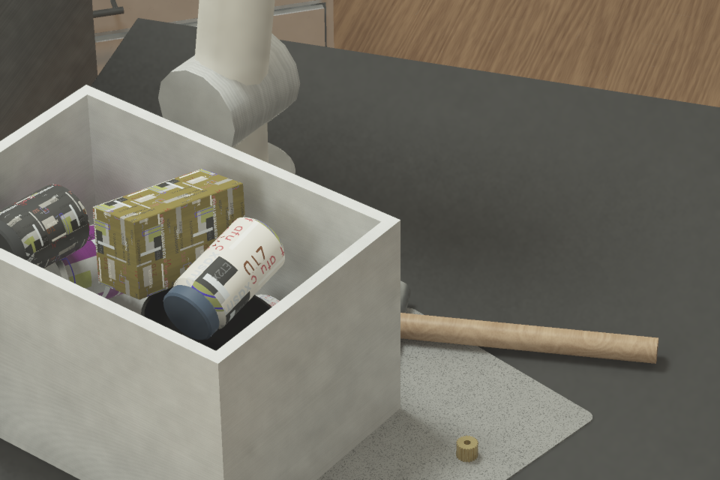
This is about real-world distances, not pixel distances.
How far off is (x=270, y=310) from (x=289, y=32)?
1956 mm

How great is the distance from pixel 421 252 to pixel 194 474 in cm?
49.3

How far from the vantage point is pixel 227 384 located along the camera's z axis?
2456mm

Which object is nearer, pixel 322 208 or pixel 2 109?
pixel 322 208

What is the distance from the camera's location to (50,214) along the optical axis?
2669 millimetres

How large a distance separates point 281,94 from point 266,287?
0.267m

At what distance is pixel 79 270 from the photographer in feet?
8.986

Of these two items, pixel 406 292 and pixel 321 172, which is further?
pixel 321 172

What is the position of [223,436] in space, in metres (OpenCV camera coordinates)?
(-0.118, 0.170, 2.481)

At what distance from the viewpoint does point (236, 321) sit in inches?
103.92

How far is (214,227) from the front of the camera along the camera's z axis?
2.635 m

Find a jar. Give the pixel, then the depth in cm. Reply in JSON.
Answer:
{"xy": [224, 278], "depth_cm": 257.3}

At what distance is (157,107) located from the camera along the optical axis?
10.352 ft

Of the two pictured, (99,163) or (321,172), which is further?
(321,172)

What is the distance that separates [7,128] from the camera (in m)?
3.137

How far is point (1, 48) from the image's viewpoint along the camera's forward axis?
10.109ft

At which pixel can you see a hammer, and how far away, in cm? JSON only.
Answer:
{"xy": [524, 336], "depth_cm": 278.0}

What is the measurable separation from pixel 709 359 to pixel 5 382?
0.681 m

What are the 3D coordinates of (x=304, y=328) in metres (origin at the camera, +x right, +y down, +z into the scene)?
(-0.049, 0.078, 2.529)
